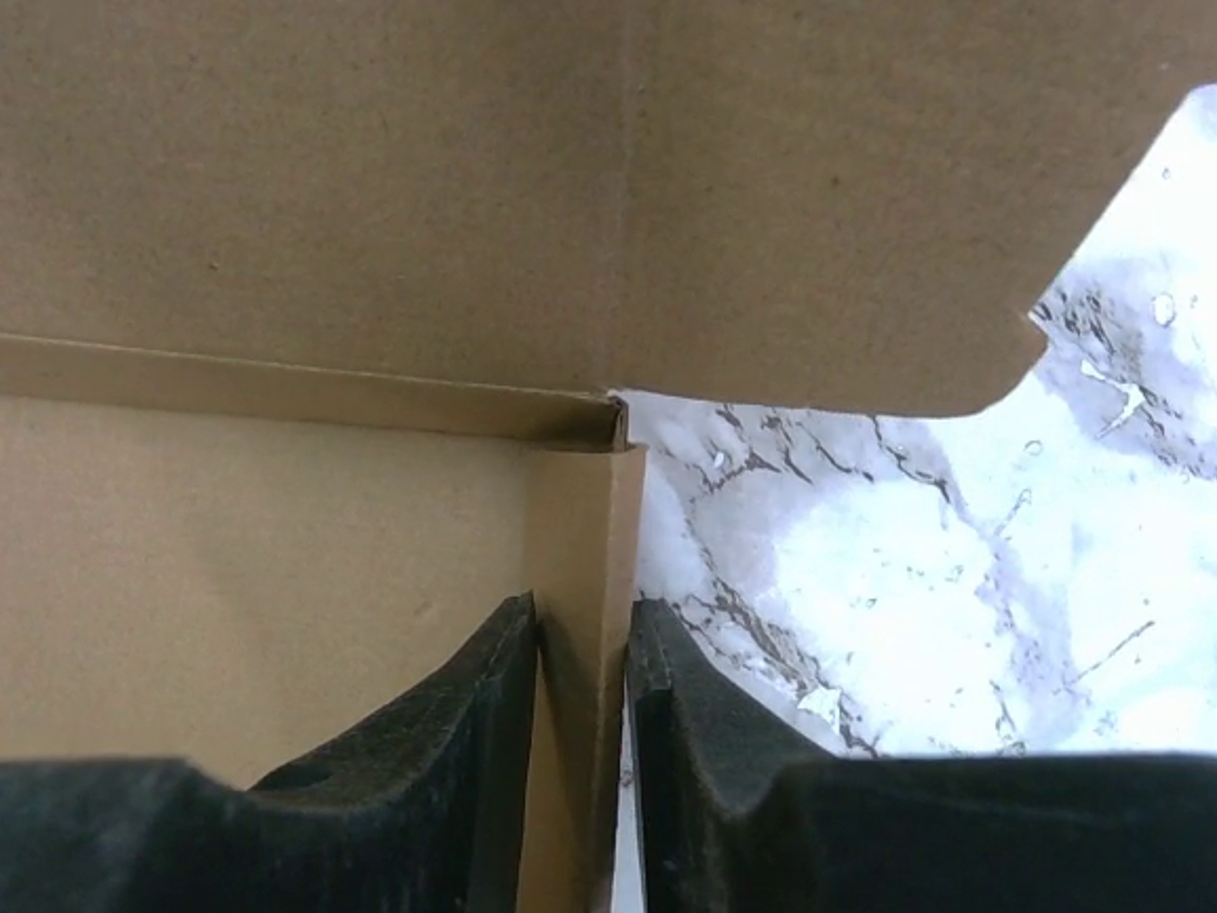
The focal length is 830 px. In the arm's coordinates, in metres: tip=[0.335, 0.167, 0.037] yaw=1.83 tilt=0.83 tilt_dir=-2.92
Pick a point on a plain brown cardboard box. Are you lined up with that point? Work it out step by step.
Plain brown cardboard box: at (243, 568)
Going straight down, the gripper lands at: (581, 611)
Gap right in the picture ≈ -0.066 m
Gap up in the picture ≈ 0.007 m
Picture right, in the arm's axes = (cos(yaw), sin(yaw)) = (cos(1.83), sin(1.83)) = (-0.256, 0.967)
Picture up, in the arm's axes = (-sin(yaw), cos(yaw)) = (-0.967, -0.256)
Move = gap right × picture right + gap up × picture up = -0.066 × (-0.256, 0.967) + 0.007 × (-0.967, -0.256) = (0.010, -0.066) m
Goal = tip + move = (0.335, 0.167) + (0.010, -0.066) = (0.345, 0.101) m
Length of the move = √(0.010² + (-0.066)²) = 0.067 m
Lined up (within 0.02 m)? 0.067 ≥ 0.02, so no
